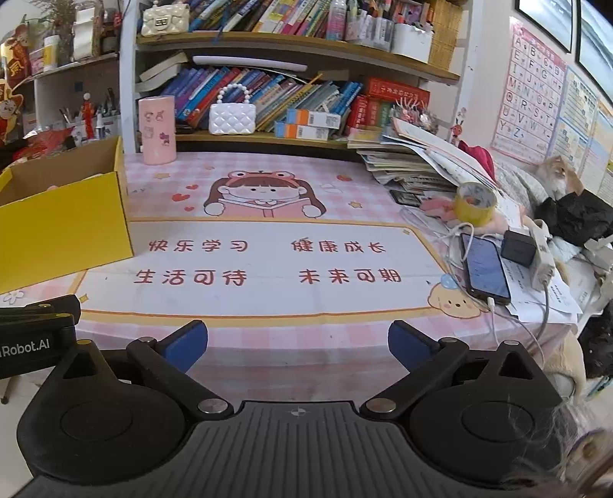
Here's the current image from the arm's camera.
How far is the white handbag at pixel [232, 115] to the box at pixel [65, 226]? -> Just about 21.6in.
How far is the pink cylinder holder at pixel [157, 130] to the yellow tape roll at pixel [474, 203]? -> Just about 27.4in.
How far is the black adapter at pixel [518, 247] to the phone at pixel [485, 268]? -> Just about 4.6in.
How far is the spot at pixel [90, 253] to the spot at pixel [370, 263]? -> Just about 14.4in.
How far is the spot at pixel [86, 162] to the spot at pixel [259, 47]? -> Just about 21.7in.
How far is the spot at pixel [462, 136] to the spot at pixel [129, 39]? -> Just about 50.0in.
